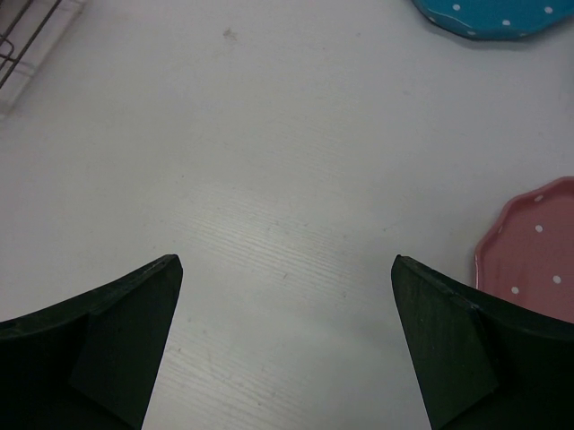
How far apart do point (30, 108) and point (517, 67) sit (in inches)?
20.12

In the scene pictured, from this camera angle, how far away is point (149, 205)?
343 mm

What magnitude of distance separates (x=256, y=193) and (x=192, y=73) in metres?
0.155

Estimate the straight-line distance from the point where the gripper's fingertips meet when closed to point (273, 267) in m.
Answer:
0.168

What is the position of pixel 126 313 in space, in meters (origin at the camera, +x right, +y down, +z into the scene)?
(-0.045, 0.029, 0.102)

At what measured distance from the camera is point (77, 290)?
12.94 inches

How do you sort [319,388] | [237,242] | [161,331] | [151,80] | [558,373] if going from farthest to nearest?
[151,80] → [237,242] → [319,388] → [161,331] → [558,373]

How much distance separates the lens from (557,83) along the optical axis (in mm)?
328

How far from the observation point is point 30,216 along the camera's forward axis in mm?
354

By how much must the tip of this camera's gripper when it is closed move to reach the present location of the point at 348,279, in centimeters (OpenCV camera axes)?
(5.6, 3.6, 15.5)

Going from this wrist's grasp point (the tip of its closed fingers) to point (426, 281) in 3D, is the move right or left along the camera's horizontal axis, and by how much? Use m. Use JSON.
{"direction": "right", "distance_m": 0.045}

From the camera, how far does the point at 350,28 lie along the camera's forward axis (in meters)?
0.369

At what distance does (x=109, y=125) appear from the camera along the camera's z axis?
14.62 inches

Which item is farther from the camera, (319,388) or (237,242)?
(237,242)

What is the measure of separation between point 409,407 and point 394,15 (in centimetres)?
37.2

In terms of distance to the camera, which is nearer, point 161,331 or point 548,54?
point 161,331

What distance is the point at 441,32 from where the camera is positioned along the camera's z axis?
1.166ft

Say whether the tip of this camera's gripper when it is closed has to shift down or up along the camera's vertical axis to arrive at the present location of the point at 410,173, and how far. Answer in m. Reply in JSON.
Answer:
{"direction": "up", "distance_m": 0.058}

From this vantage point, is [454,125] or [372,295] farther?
[454,125]

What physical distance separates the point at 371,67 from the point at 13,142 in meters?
0.389

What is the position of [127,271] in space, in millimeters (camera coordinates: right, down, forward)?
(-146, 54, 328)

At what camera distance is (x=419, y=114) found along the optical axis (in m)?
0.336

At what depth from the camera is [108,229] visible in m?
0.341

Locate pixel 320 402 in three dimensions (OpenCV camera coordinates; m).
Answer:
(0.030, 0.152, 0.282)

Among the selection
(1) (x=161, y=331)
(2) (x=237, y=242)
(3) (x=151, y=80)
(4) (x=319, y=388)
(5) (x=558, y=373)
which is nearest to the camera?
(5) (x=558, y=373)

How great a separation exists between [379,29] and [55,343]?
1.293ft

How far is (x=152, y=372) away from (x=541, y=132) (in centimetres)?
36.6
